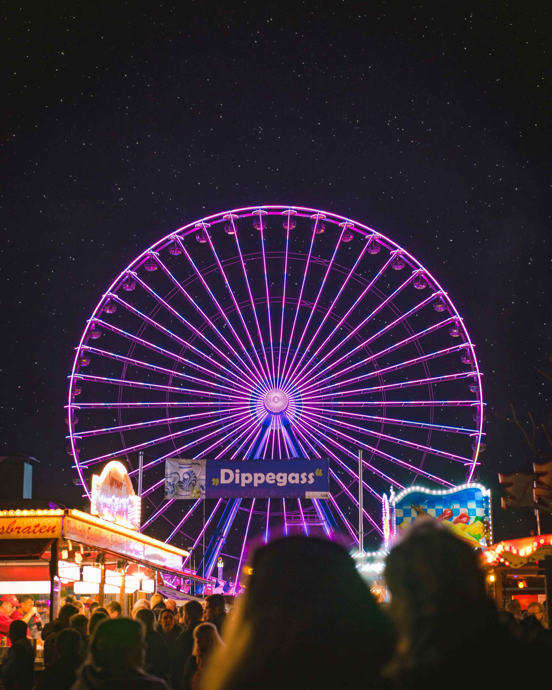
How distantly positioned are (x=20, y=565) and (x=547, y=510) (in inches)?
419

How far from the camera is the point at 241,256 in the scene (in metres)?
27.4

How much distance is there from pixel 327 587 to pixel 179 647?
5.65 metres

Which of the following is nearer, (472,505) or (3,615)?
(3,615)

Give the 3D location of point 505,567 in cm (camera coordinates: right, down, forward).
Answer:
(468, 453, 1611)

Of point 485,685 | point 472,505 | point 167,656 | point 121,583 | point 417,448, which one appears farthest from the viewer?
point 417,448

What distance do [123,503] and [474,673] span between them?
17.0m

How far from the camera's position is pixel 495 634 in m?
1.53

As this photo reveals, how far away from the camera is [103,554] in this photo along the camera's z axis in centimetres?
1499

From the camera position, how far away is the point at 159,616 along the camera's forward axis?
882 centimetres

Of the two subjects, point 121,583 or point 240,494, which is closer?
point 121,583

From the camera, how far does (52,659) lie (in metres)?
6.84

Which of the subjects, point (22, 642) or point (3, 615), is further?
point (3, 615)

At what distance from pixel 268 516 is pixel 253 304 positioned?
7244 millimetres

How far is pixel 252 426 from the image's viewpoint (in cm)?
2511

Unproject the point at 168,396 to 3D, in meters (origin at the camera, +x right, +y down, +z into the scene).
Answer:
(-3.53, 1.67, 25.91)

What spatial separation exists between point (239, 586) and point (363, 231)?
14993mm

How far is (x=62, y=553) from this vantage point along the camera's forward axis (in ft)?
46.7

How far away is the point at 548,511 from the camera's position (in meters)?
11.1

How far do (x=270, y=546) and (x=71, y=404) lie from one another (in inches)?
955

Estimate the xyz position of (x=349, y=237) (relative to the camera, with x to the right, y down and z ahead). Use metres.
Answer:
(2.55, -3.74, 27.41)

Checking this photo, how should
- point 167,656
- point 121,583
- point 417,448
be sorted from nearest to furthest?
point 167,656 → point 121,583 → point 417,448

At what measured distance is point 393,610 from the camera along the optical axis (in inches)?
62.9
